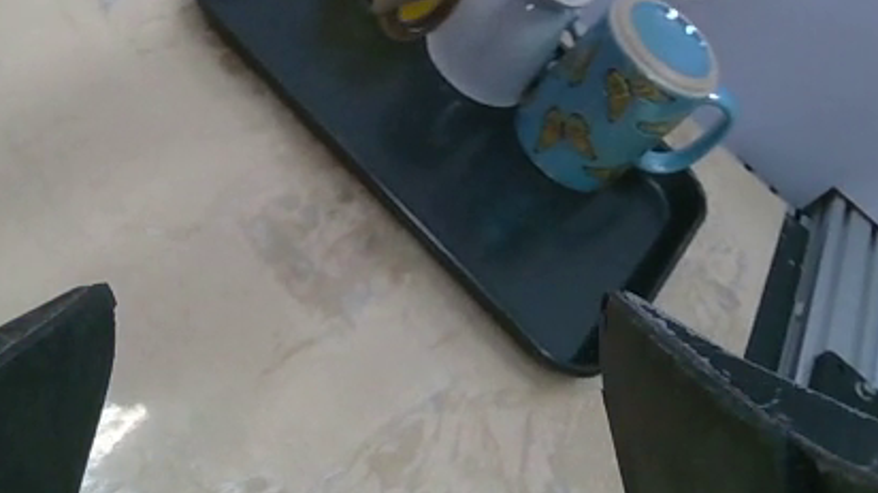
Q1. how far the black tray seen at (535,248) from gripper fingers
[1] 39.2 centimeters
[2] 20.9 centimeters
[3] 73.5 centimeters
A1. 1

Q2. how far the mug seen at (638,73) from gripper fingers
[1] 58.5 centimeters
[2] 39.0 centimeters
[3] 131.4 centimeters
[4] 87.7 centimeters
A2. 2

